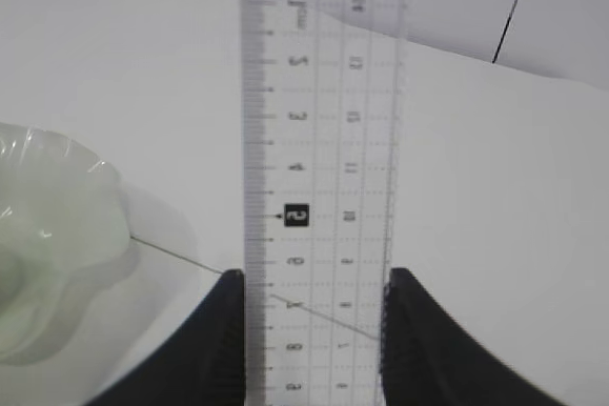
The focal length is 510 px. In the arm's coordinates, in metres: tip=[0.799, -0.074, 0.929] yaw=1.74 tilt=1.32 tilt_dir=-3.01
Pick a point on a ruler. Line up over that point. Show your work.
Ruler: at (321, 154)
Where the gripper would land: (312, 284)
Gap right in the image ≈ -0.003 m
Gap up in the image ≈ 0.008 m
Image right, in the arm's axes = (cos(yaw), sin(yaw)) = (cos(1.74), sin(1.74)) = (-0.168, 0.986)
Image up, in the arm's axes = (-sin(yaw), cos(yaw)) = (-0.986, -0.168)
Move = gap right × image right + gap up × image up = -0.003 × (-0.168, 0.986) + 0.008 × (-0.986, -0.168) = (-0.007, -0.004) m
Target = tip + move = (0.799, -0.074) + (-0.007, -0.004) = (0.792, -0.078) m
Distance to move = √((-0.007)² + (-0.004)²) = 0.008 m
Lined up to begin with (within 0.02 m)? 0.008 < 0.02, so yes
